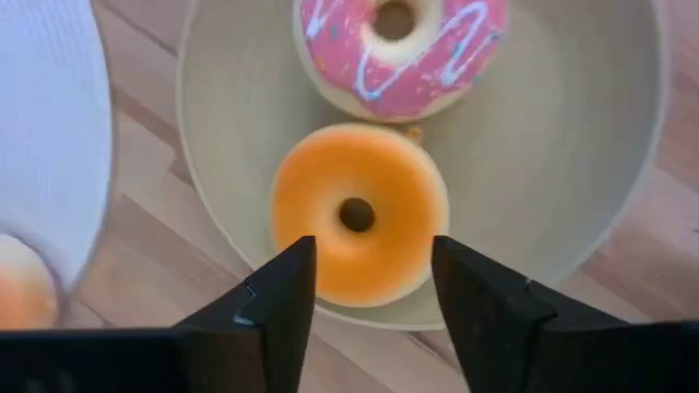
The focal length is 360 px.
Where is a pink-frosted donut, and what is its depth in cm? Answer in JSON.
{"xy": [391, 81], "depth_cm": 13.2}
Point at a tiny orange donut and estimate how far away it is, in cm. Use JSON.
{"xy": [360, 189], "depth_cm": 14.7}
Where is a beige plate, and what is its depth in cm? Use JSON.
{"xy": [540, 146], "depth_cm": 15.8}
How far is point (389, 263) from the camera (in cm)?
15.0
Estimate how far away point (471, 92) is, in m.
0.16
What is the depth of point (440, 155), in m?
0.17
